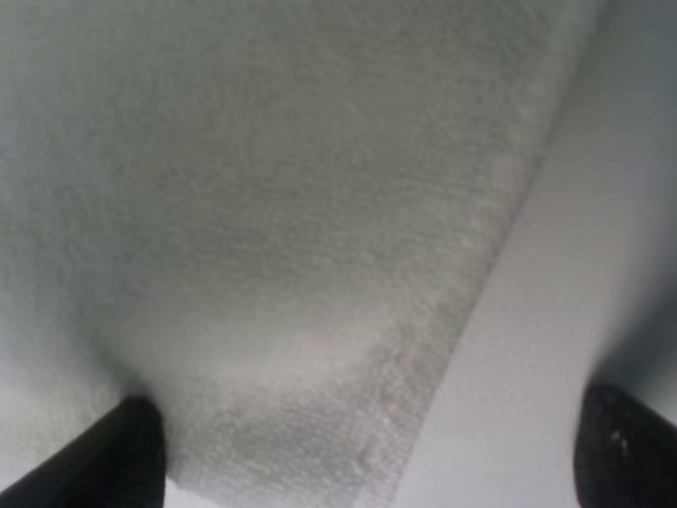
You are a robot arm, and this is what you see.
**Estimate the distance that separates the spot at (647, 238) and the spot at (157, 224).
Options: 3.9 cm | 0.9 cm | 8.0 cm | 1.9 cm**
8.0 cm

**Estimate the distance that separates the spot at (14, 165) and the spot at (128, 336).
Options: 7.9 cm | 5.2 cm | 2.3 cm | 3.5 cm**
3.5 cm

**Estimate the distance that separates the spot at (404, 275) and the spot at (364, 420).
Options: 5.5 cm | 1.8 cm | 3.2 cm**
3.2 cm

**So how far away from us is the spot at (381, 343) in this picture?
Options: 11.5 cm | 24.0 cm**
11.5 cm

